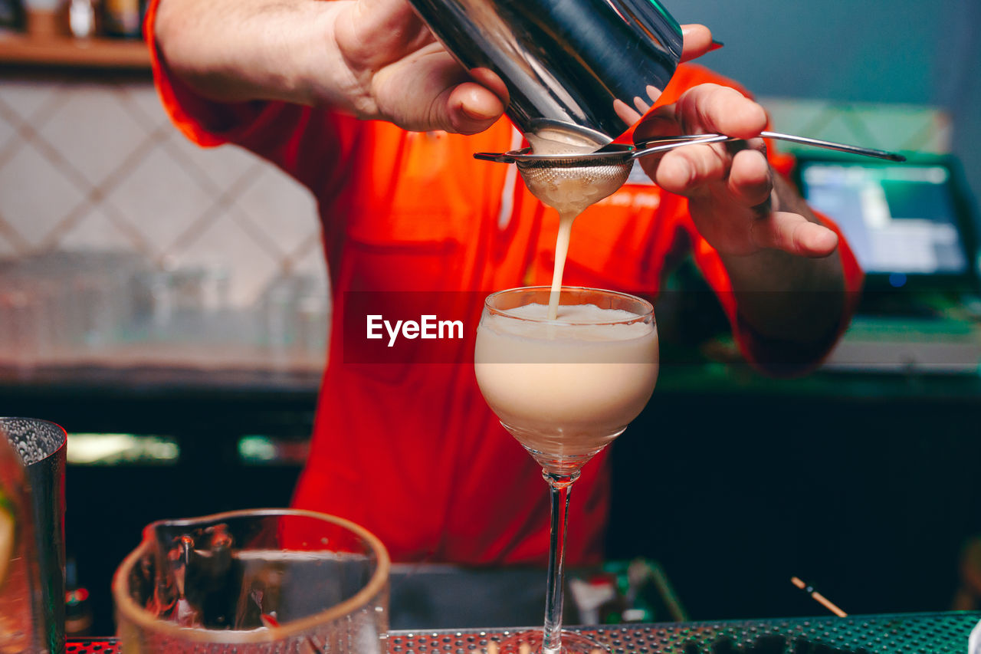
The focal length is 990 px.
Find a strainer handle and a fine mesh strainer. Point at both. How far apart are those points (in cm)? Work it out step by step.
Strainer handle: at (778, 136), depth ≈ 46.5 cm
Fine mesh strainer: at (621, 164), depth ≈ 49.8 cm
Gap in the image plane ≈ 7.0 cm
Depth gap = 49.8 - 46.5 = 3.3 cm
Total distance = √(gap in the image plane² + depth gap²) = √(7.0² + 3.3²) = 7.7 cm
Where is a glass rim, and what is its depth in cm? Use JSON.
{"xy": [249, 635], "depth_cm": 32.9}
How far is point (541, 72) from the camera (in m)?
0.467
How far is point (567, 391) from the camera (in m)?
0.495
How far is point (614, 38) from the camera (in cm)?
46.8
